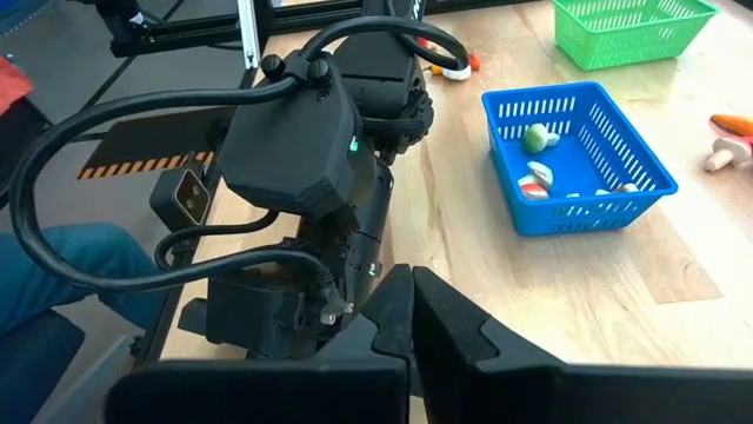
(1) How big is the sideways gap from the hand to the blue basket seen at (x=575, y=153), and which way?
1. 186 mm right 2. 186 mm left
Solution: 1
